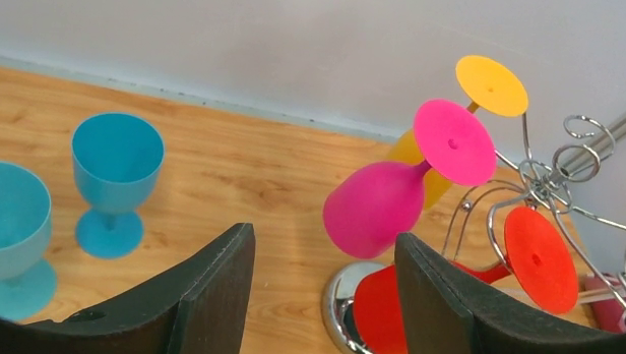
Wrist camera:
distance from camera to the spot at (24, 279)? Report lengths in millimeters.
463 mm
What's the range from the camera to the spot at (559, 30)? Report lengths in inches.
27.2 in
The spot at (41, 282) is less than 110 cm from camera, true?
Yes
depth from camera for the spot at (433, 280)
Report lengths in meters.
0.096 m
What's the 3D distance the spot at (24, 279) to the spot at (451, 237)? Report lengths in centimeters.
61.0 cm
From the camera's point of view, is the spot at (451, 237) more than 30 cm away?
Yes
